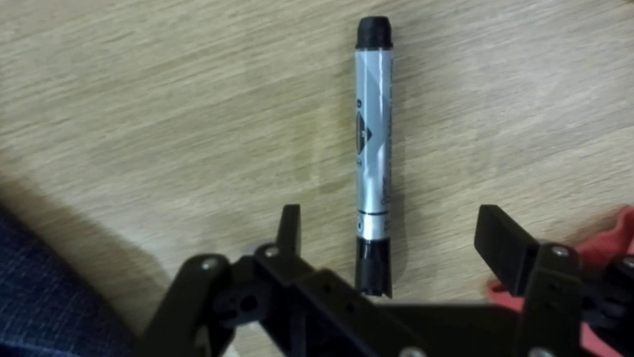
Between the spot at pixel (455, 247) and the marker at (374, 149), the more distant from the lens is the spot at pixel (455, 247).
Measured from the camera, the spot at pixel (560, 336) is 7.4 cm away.
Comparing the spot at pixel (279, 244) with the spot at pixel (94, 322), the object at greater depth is the spot at pixel (94, 322).
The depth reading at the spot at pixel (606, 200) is 18.6 cm.
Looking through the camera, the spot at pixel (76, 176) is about 17.5 cm away.
